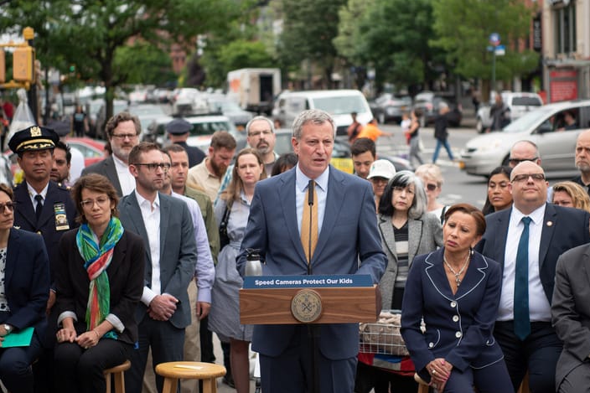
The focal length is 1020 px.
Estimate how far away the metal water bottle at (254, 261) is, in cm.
542.6
